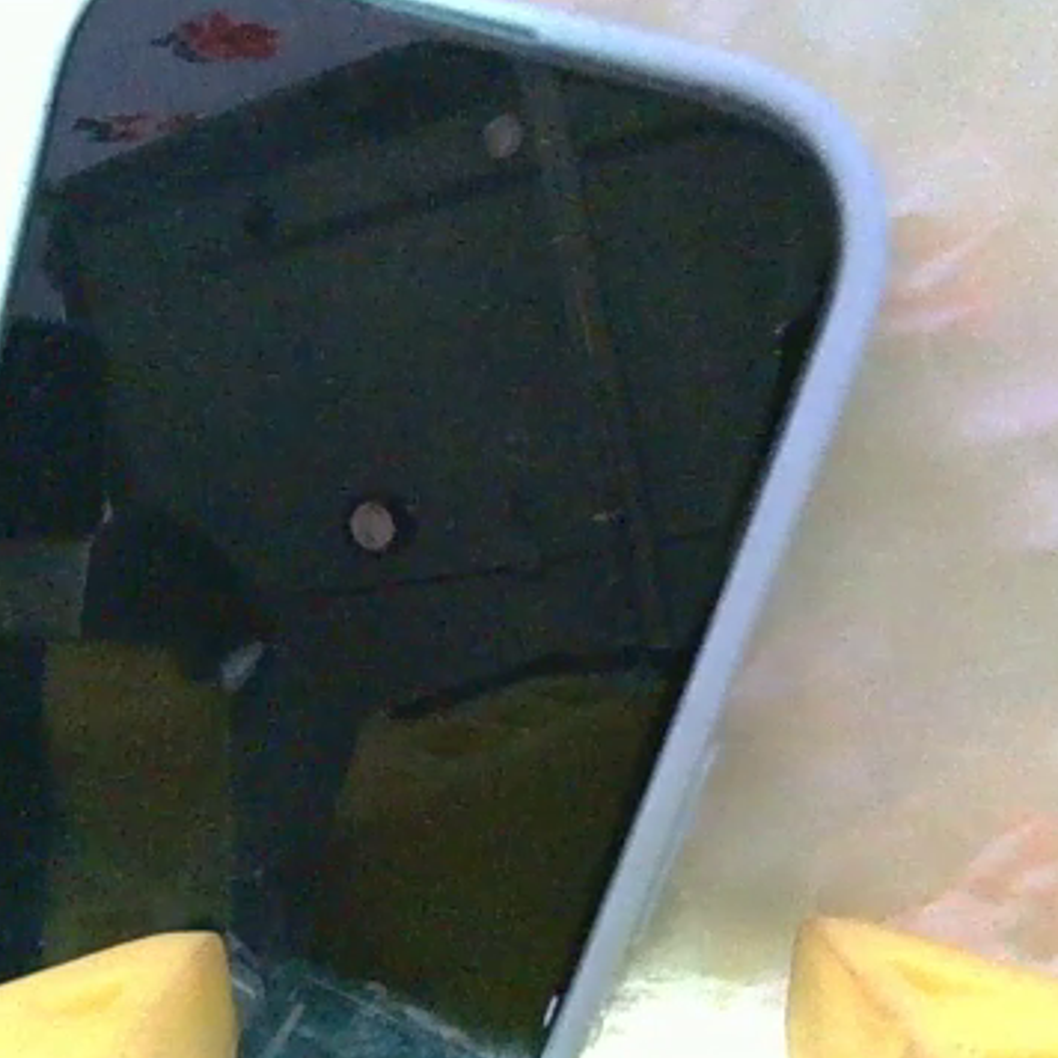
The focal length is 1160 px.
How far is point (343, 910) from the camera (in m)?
0.098
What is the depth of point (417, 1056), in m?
0.097
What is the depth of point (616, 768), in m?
0.089
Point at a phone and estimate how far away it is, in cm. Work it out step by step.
Location: (411, 384)
Edges: (240, 1029), (515, 7)
Size in pixels = √((515 - 240)² + (1029 - 7)²) = 1058 px
Physical size ≈ 8.9 cm
Distance = focal length × physical size / size in pixels = 1160 × 8.9 / 1058 = 9.8 cm
